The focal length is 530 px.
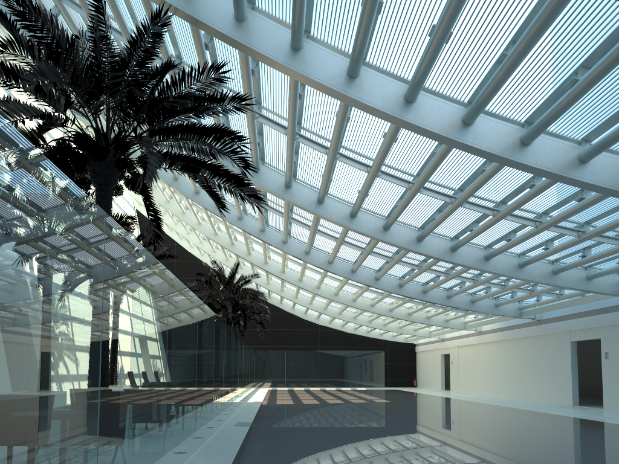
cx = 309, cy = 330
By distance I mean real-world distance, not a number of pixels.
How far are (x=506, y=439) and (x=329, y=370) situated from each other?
27.8m

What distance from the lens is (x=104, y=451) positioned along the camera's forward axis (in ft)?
16.0

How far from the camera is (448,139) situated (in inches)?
321

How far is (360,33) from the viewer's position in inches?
277

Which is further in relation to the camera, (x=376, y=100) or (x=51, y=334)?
(x=376, y=100)

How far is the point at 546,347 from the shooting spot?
20.2 m

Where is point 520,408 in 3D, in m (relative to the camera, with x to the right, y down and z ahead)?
(7.11, 2.64, 17.79)

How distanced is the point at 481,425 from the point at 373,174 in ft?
20.3

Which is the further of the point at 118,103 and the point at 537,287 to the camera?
the point at 537,287

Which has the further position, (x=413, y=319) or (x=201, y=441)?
(x=413, y=319)

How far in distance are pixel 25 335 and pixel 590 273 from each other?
14.6 m

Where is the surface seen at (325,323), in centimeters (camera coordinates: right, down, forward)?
(117, -47, 3839)

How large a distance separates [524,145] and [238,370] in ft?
50.7

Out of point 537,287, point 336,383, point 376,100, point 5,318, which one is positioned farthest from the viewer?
point 336,383

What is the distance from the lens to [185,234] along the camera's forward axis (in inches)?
1266

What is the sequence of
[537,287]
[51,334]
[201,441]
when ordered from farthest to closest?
[537,287], [201,441], [51,334]

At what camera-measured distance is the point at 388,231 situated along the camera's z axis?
14.2m

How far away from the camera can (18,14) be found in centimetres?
681

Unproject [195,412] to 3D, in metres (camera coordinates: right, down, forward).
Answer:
(-2.23, 1.62, 10.29)

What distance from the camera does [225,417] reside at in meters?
13.6

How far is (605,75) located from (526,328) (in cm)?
1670

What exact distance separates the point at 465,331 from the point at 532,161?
70.2 ft

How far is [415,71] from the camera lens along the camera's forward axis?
7440mm
